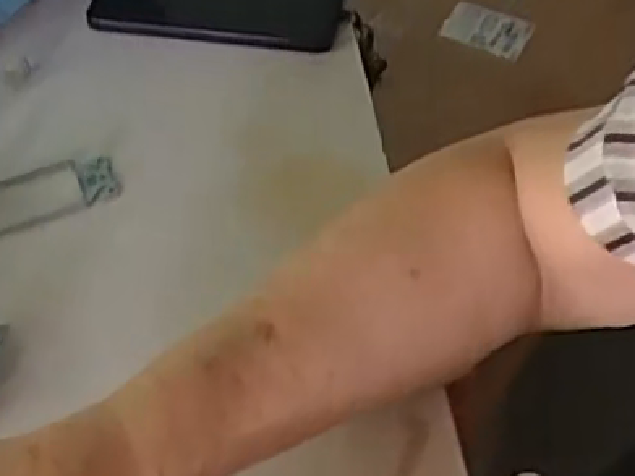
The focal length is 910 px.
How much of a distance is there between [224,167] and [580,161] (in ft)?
0.718

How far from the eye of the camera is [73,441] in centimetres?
29.8

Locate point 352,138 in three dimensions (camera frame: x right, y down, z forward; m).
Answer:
(0.020, -0.059, 0.533)

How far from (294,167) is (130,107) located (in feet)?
0.355

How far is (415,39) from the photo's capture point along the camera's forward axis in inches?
44.33

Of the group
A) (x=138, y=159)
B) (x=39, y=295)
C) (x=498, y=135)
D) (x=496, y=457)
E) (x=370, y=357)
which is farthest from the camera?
(x=496, y=457)

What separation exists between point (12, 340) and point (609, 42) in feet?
2.809

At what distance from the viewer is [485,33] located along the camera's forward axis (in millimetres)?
1149

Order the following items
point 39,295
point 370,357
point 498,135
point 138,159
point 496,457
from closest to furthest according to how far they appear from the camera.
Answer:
point 370,357
point 498,135
point 39,295
point 138,159
point 496,457

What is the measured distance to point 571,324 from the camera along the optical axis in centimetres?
43.8

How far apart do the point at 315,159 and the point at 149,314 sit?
13.3 centimetres

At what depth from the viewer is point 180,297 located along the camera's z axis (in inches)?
19.22

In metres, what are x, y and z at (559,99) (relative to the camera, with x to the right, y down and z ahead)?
(0.297, -0.171, 1.136)

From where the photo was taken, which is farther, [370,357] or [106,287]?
[106,287]

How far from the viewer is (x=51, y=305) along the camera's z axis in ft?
1.549

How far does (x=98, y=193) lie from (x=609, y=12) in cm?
76.4

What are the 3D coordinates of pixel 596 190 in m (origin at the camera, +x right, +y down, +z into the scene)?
(0.109, -0.019, 0.363)

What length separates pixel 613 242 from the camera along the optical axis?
372 mm

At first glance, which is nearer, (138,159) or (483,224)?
(483,224)

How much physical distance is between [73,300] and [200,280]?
68 mm

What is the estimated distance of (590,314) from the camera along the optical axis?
42.3cm

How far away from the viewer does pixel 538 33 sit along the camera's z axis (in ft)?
3.567

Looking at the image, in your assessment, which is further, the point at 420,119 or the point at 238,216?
the point at 420,119
